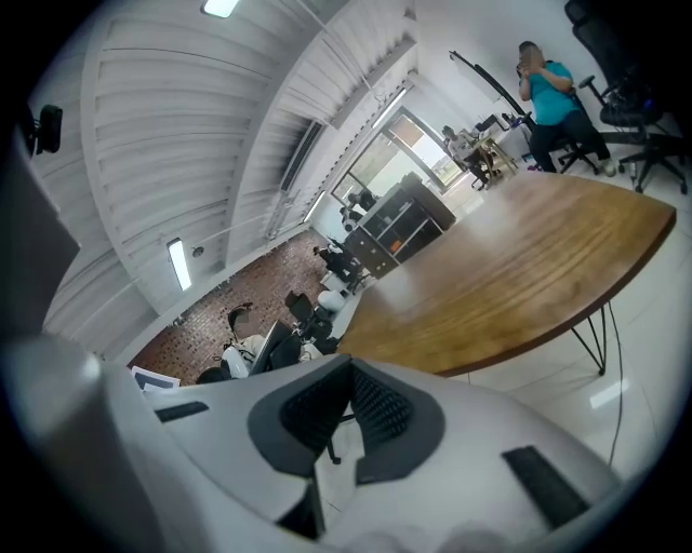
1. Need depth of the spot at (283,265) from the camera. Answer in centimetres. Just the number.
379.3
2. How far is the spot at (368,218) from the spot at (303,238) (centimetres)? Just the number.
349.7
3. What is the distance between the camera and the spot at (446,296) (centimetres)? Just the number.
34.0
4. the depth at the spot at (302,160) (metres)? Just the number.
2.125
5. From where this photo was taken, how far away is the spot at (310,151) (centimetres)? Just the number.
207.1
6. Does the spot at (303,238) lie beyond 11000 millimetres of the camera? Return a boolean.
false
